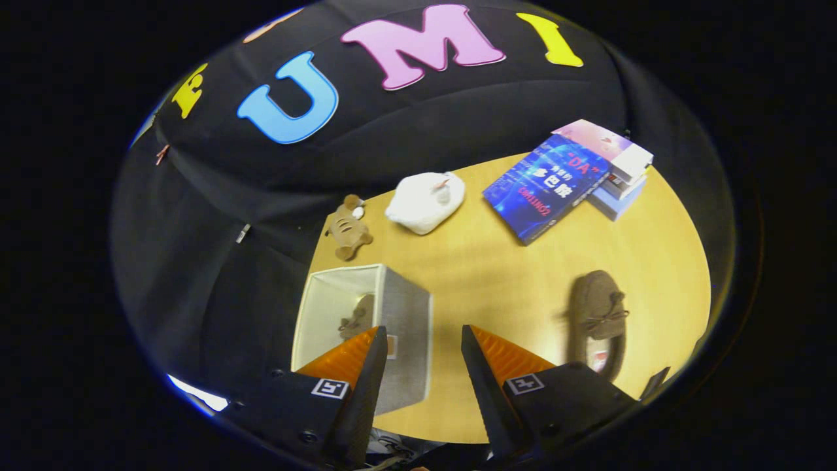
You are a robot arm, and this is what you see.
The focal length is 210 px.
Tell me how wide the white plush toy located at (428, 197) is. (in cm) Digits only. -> 14.4
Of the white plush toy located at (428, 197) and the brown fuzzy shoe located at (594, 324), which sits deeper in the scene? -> white plush toy
